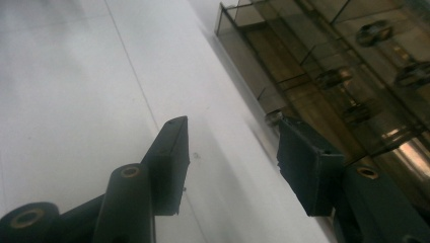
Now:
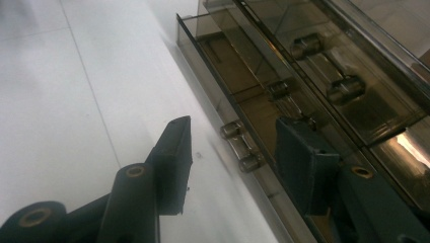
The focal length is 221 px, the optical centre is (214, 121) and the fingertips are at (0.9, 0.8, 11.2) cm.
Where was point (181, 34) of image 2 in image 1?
[222, 24]
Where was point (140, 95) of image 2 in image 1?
[181, 82]
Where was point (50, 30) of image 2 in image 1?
[92, 17]
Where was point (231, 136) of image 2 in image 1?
[275, 123]
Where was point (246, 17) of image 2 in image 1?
[299, 6]
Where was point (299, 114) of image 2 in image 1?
[351, 102]
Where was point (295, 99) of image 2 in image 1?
[349, 87]
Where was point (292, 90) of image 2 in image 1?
[346, 78]
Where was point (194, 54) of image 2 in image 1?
[235, 43]
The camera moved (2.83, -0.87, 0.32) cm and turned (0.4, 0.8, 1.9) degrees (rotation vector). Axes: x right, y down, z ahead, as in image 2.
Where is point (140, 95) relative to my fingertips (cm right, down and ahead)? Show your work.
In image 1: (181, 82)
Lens distortion: small
With the camera's turn undone = (181, 82) rotated by (-0.4, -0.8, -1.9) degrees = (177, 85)
Shift in x = 177 - 140 = 37 px
Pixels from centre = 177 - 214 = -37 px
Depth = (focal length * move right - pixels from centre * move ahead) / shift = (221 * 2.83 - (-37) * 0.32) / 37 = (625.43 - (-11.84)) / 37 = 637.27 / 37 = 17.2 cm
Right of the camera = (x - centre x) * depth / focal length = (140 - 214) * 17.2 / 221 = -5.8 cm
Down from the camera = (y - centre y) * depth / focal length = (95 - 121) * 17.2 / 221 = -2.0 cm
Offset = (right, down, depth) - fingertips = (-5.8, -2.0, 17.2) - (0.9, 0.8, 11.2) = (-6.7, -2.8, 6.0) cm
Is that point where the fingertips would close? no
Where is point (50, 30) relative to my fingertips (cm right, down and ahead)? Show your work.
In image 1: (92, 17)
Lens distortion: small
With the camera's turn undone = (92, 17) rotated by (-0.4, -0.8, -1.9) degrees = (85, 22)
Shift in x = 85 - 50 = 35 px
Pixels from centre = 85 - 214 = -129 px
Depth = (focal length * move right - pixels from centre * move ahead) / shift = (221 * 2.83 - (-129) * 0.32) / 35 = (625.43 - (-41.28)) / 35 = 666.71 / 35 = 19.0 cm
Right of the camera ≈ -14.3 cm
Down from the camera ≈ -7.9 cm
Offset = (right, down, depth) - fingertips = (-14.3, -7.9, 19.0) - (0.9, 0.8, 11.2) = (-15.2, -8.7, 7.8) cm
Is that point where the fingertips would close? no
